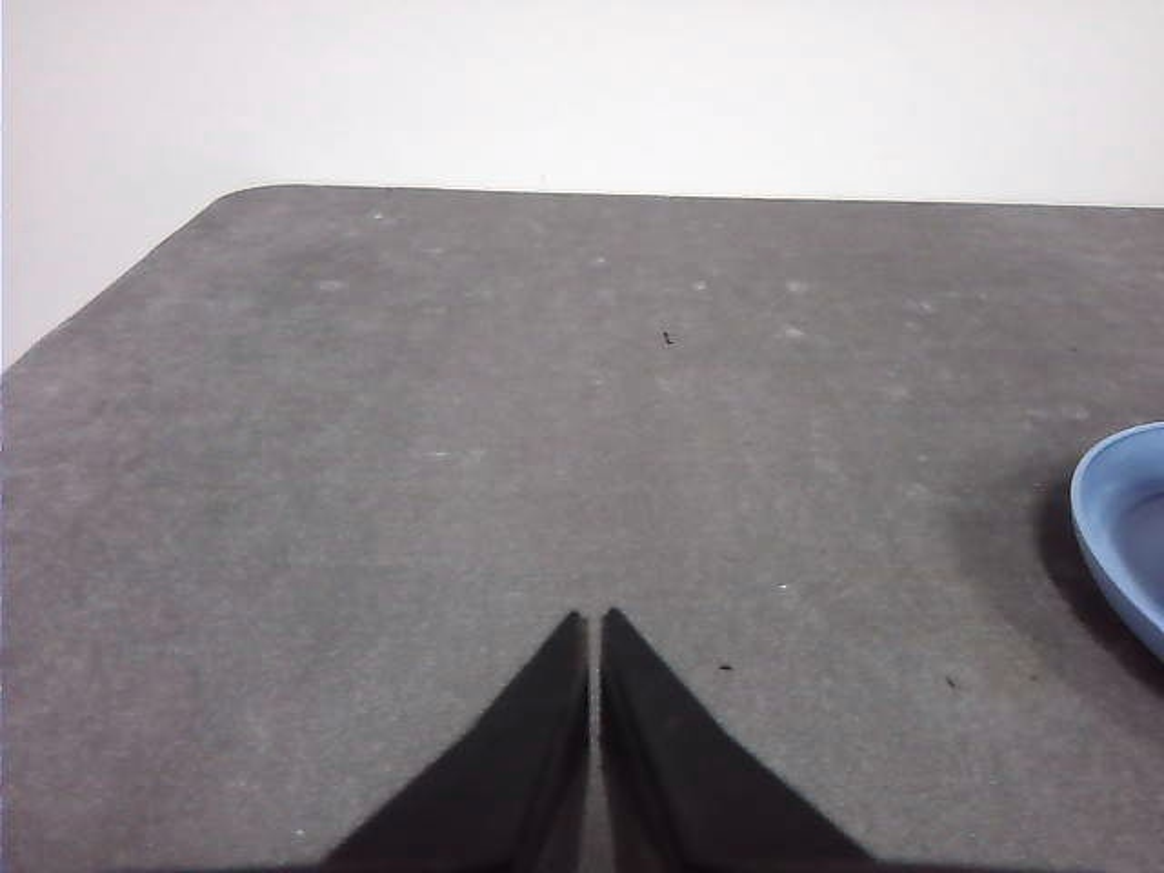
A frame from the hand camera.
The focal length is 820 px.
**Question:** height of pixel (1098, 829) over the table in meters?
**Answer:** 0.000

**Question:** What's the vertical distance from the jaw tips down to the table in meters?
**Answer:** 0.118

